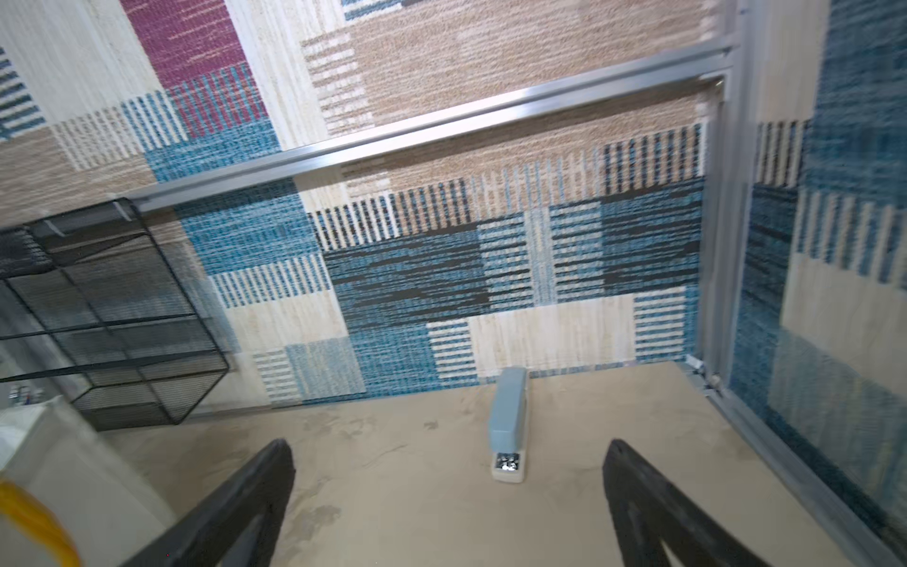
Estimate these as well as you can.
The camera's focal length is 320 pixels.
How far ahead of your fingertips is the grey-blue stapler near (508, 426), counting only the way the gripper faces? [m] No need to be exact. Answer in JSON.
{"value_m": 0.19}
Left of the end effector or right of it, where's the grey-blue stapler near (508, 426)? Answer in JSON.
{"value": "right"}
